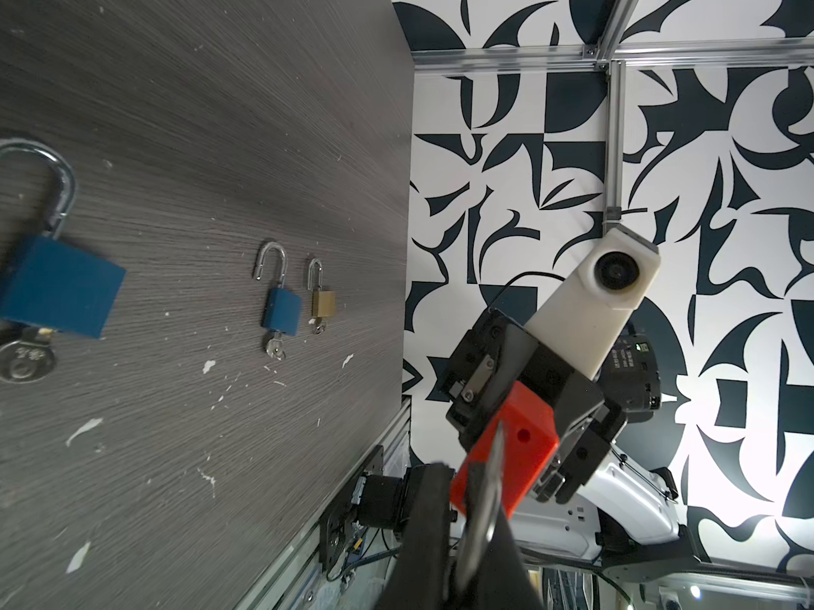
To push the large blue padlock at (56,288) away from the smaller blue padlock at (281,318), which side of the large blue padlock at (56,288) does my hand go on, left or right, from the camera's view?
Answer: right
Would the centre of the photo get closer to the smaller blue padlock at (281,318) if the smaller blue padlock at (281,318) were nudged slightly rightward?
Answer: yes
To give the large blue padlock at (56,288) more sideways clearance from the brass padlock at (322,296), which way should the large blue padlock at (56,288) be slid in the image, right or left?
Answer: left
